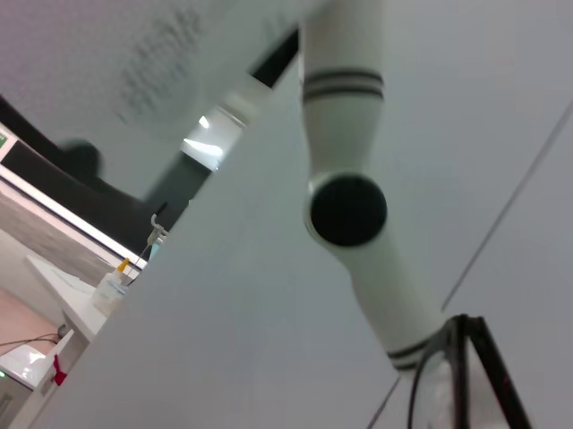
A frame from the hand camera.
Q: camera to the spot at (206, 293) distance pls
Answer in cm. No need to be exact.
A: 67
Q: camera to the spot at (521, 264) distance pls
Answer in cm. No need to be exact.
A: 70
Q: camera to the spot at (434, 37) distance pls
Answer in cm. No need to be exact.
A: 71
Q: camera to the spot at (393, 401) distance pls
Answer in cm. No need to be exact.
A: 66
